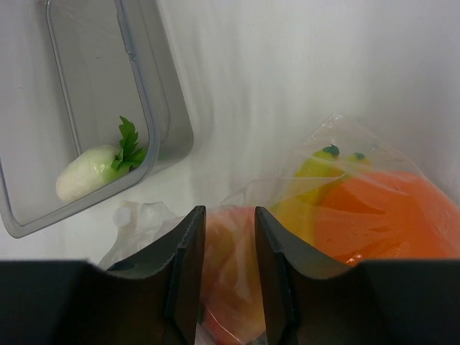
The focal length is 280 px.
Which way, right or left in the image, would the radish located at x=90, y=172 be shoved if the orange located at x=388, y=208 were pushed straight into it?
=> left
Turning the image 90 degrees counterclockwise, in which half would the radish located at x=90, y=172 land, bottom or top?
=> bottom
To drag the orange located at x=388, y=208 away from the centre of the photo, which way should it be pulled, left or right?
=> right
